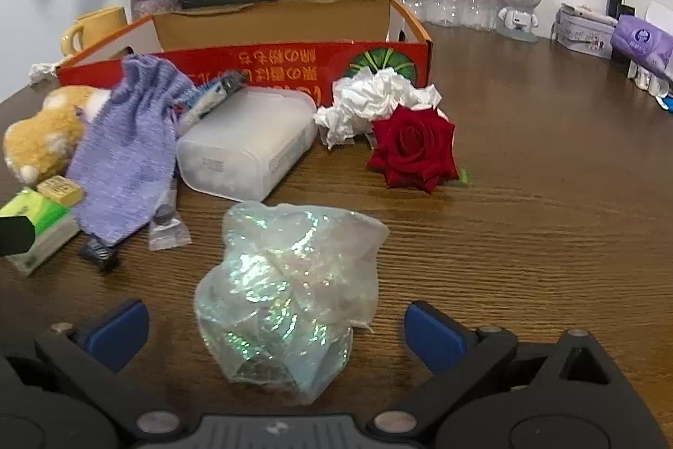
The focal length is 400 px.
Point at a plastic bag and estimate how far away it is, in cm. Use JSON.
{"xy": [279, 310], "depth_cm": 13.4}
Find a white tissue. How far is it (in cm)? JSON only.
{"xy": [369, 96], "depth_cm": 26.2}
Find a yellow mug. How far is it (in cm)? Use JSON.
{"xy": [95, 25], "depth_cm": 59.6}
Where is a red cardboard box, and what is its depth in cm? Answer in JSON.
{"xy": [300, 43], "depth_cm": 28.4}
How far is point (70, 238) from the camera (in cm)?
23.5
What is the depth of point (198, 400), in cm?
14.9
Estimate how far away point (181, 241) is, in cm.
22.4
